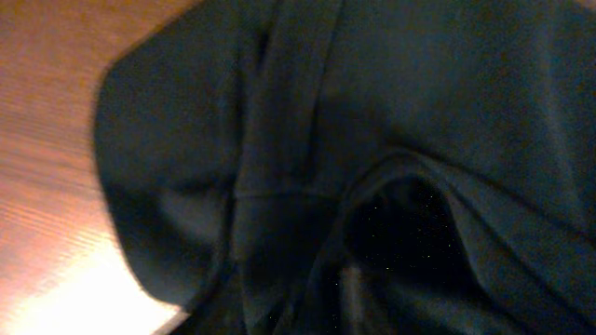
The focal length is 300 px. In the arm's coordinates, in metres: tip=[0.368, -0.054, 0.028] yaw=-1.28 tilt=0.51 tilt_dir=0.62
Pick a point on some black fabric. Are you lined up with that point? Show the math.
Black fabric: at (299, 113)
Spot straight below the gripper: (304, 259)
Gap right in the picture ≈ -0.002 m
Gap up in the picture ≈ 0.056 m
Picture right, in the arm's axes = (cos(yaw), sin(yaw)) = (cos(-1.28), sin(-1.28)) = (0.287, -0.958)
Picture up, in the arm's axes = (-sin(yaw), cos(yaw)) = (0.958, 0.287)
Move = gap right × picture right + gap up × picture up = -0.002 × (0.287, -0.958) + 0.056 × (0.958, 0.287) = (0.053, 0.018) m
Target = tip + move = (0.368, -0.054) + (0.053, 0.018) = (0.421, -0.036) m
Length of the move = √(0.053² + 0.018²) = 0.056 m
Lined up (within 0.02 m)? 0.056 ≥ 0.02, so no
